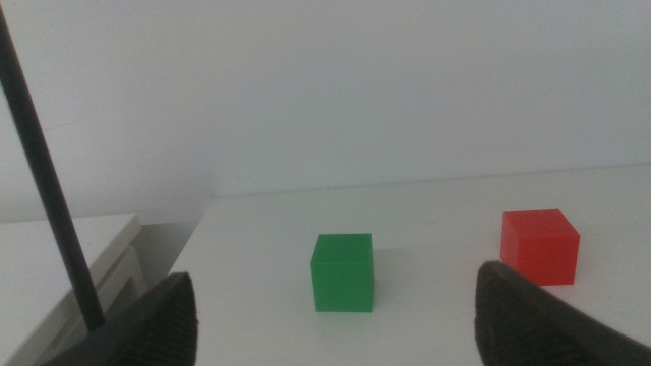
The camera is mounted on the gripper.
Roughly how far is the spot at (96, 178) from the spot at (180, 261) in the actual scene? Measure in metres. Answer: about 0.25 m
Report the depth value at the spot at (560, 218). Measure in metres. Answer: about 0.42 m
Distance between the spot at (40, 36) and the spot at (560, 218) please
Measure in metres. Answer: about 0.65 m
